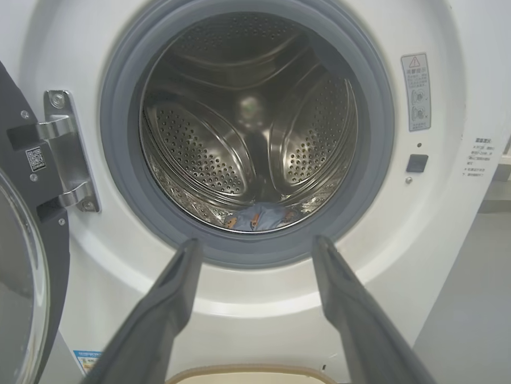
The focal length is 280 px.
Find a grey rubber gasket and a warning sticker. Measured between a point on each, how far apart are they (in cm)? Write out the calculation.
Grey rubber gasket: at (238, 251), depth ~ 39.3 cm
Warning sticker: at (414, 64), depth ~ 28.0 cm
Difference across the image ~ 28.0 cm
Depth difference = 39.3 - 28.0 = 11.3 cm
Distance = sqrt(difference across the image**2 + depth difference**2) = sqrt(28.0**2 + 11.3**2) = 30.2 cm
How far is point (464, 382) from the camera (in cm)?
55.2
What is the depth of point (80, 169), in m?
0.299
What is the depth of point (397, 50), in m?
0.273
